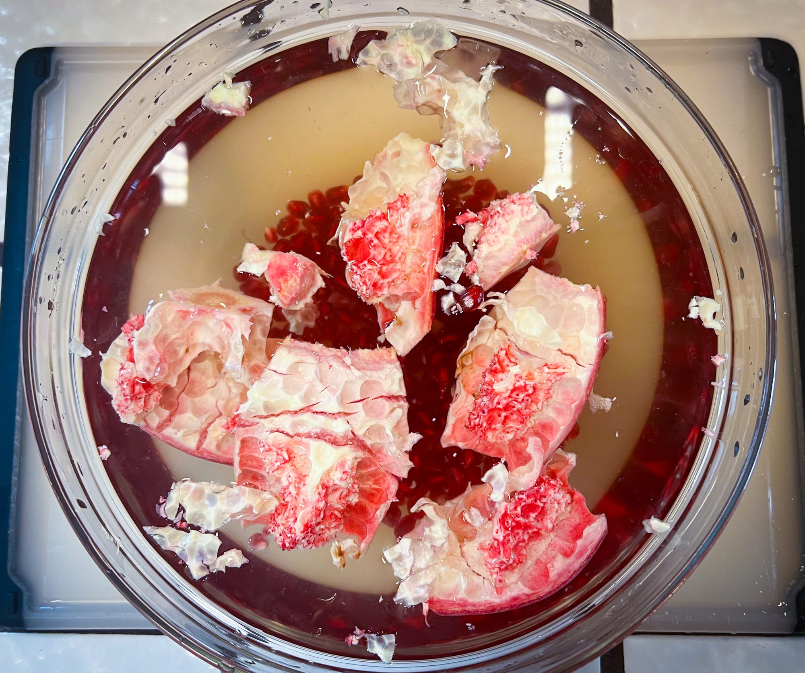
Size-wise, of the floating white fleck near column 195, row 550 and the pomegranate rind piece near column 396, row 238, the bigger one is the pomegranate rind piece.
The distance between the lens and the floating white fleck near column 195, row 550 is 32 cm.
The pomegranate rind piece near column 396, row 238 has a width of 4 cm.
